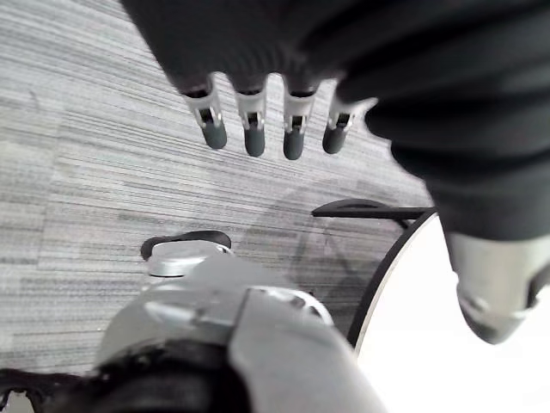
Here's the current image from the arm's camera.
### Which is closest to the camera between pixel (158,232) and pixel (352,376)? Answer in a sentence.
Measured from the camera, the closer of pixel (158,232) and pixel (352,376) is pixel (352,376).

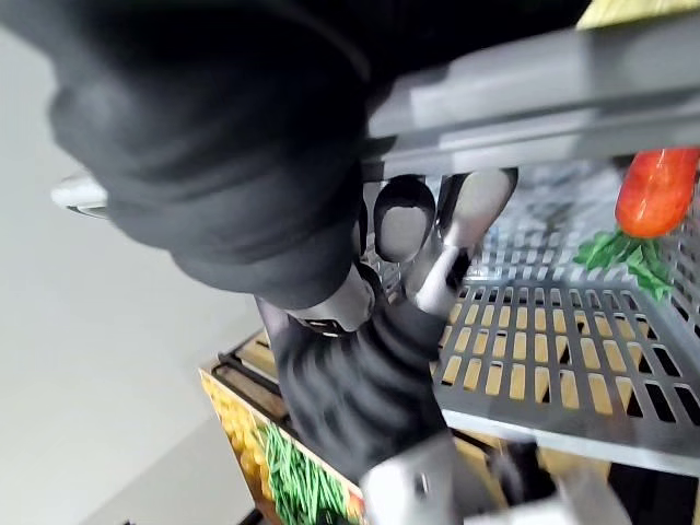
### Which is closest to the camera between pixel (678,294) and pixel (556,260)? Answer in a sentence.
Measured from the camera, the closer of pixel (678,294) and pixel (556,260) is pixel (678,294).

